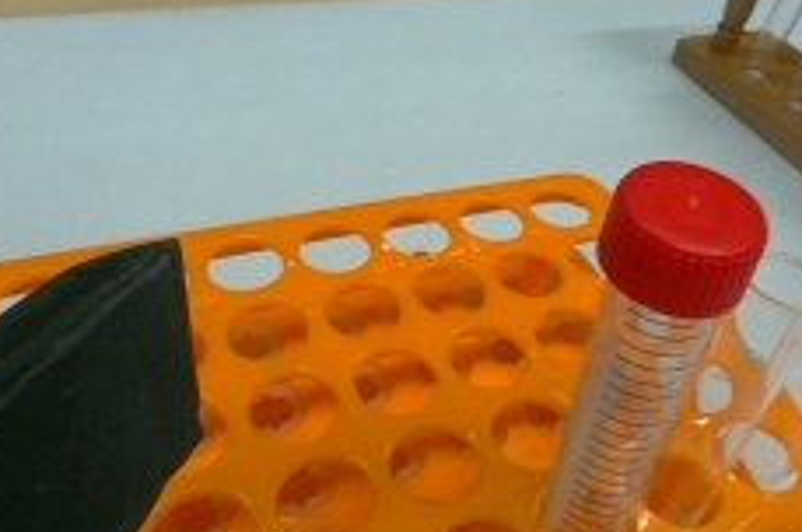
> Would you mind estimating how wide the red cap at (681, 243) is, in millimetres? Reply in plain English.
Something like 18 mm.
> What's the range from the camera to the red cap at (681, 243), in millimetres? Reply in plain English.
Depth: 91 mm.
